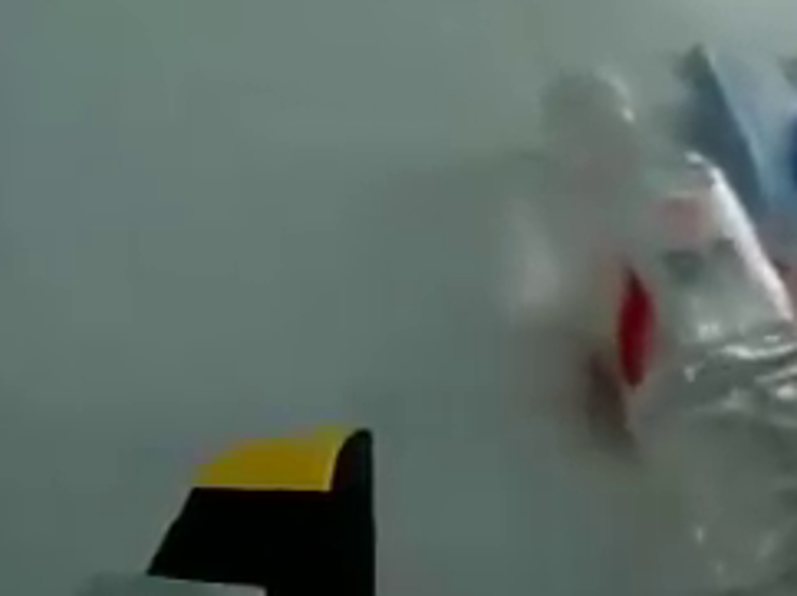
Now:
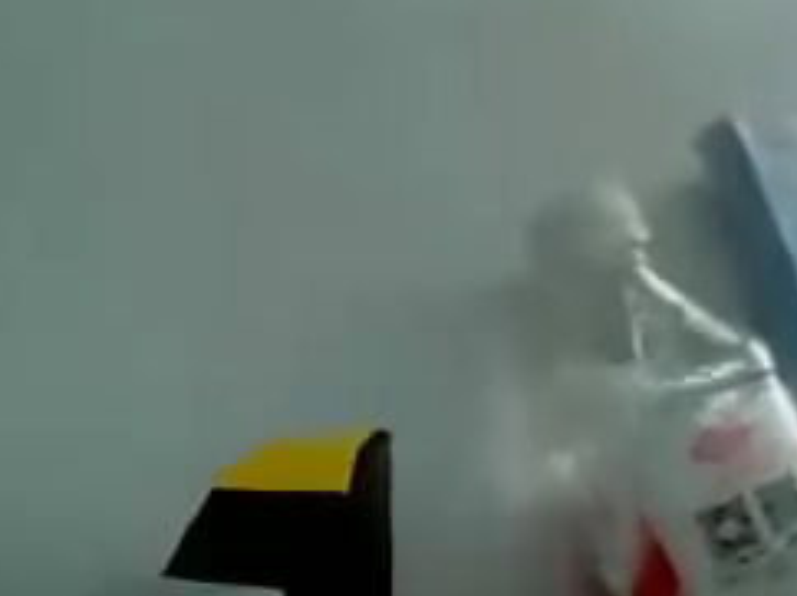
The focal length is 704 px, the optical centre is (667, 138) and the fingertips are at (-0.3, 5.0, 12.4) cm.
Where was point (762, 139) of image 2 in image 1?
[727, 70]
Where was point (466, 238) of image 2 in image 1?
[466, 141]
